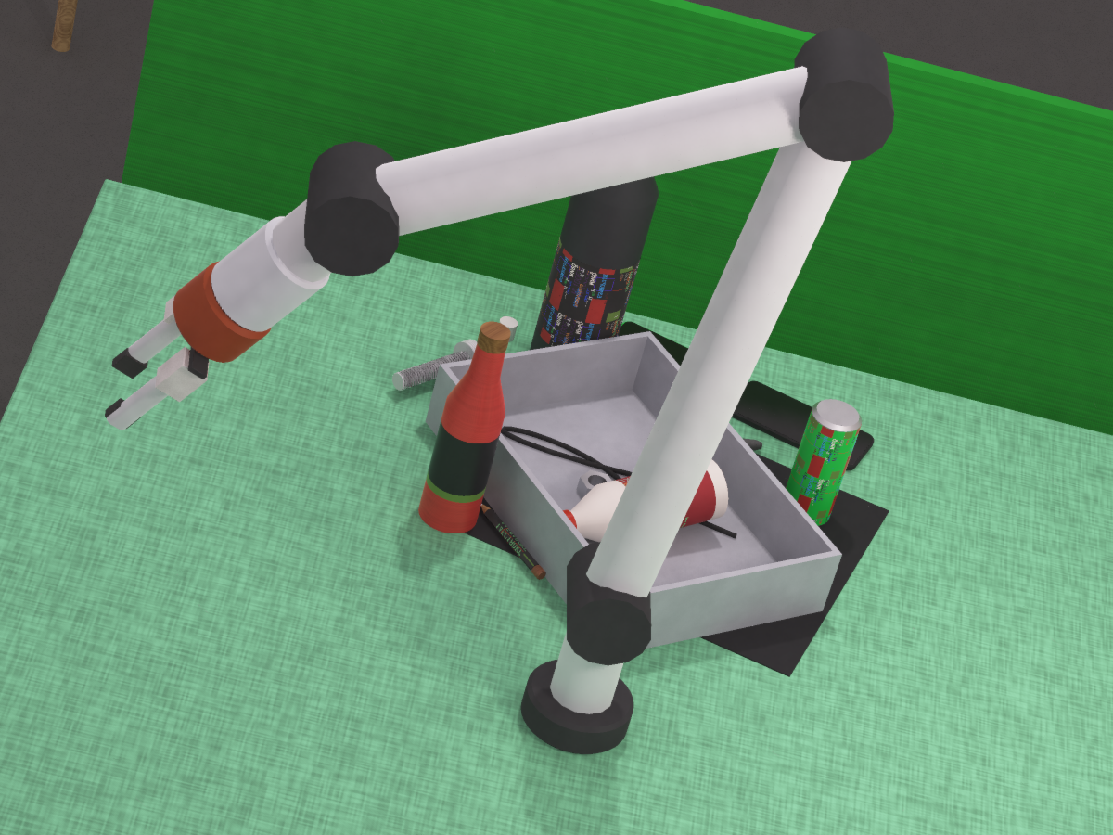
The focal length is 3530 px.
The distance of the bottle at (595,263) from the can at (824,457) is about 0.32 m.
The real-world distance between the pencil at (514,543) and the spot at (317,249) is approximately 0.68 m.
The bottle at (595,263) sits 3.68 m from the camera.
